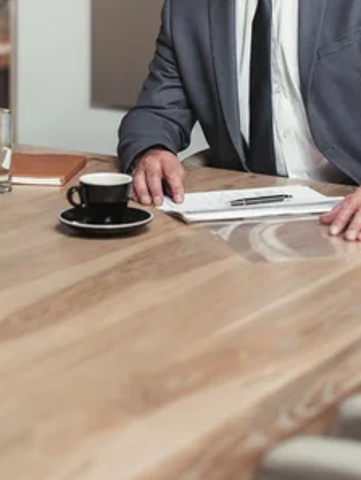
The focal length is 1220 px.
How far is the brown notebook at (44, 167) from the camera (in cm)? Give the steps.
Edges: (11, 164), (85, 166)
Real size across the view ≈ 14.4 cm
Size in pixels = sqrt((85 - 11)^2 + (166 - 164)^2) = 74 px
Depth = focal length * real size / size in pixels = 1220 * 14.4 / 74 = 237.4 cm
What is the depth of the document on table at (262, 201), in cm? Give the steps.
Edges: (159, 208), (343, 196)
Real size across the view ≈ 32.0 cm
Size in pixels = sqrt((343 - 159)^2 + (208 - 196)^2) = 184 px
Depth = focal length * real size / size in pixels = 1220 * 32.0 / 184 = 212.2 cm
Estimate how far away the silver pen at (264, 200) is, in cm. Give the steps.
Edges: (229, 203), (292, 196)
Real size across the view ≈ 11.0 cm
Size in pixels = sqrt((292 - 229)^2 + (203 - 196)^2) = 63 px
Depth = focal length * real size / size in pixels = 1220 * 11.0 / 63 = 213.0 cm
